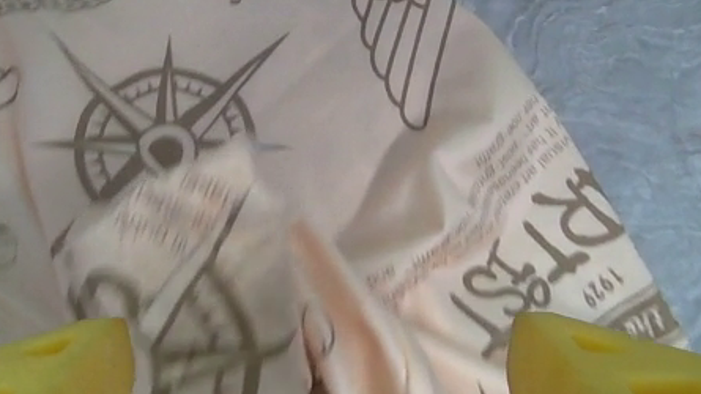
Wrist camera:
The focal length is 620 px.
Input: The shirt at (x=161, y=133) left of the gripper? Answer yes or no.
Output: Yes.
Input: Forward gap along the gripper's pointing direction between gripper tips and the shirt at (x=161, y=133) in inches?
Output: 5.8 inches.
